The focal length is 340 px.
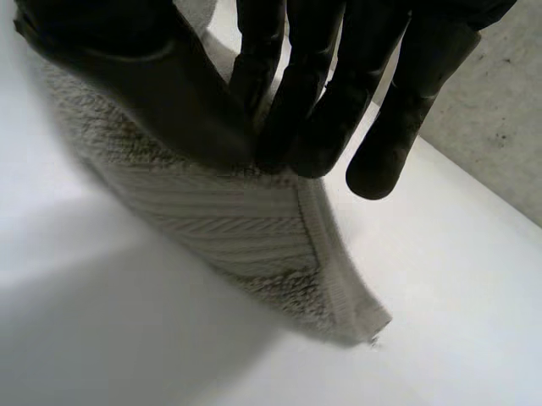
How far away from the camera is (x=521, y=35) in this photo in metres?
0.499

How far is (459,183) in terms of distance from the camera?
52.6 cm

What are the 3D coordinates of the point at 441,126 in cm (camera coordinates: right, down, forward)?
(30.6, -13.0, 58.5)

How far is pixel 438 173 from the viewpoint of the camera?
51.5 centimetres

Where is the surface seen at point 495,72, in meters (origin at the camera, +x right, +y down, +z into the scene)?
(0.362, -0.204, 0.525)

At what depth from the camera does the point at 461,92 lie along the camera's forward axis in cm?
55.7

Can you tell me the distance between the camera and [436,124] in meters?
0.590

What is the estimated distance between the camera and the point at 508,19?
1.655 feet

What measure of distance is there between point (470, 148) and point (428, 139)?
70 millimetres

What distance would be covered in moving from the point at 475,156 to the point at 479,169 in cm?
2.4

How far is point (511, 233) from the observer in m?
0.480

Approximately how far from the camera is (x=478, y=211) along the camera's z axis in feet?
1.592

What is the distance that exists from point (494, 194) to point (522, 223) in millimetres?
61

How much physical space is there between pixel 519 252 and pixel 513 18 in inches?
13.85

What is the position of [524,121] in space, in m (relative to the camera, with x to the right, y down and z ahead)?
(0.402, -0.124, 0.517)

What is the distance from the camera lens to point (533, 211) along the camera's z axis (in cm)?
53.3
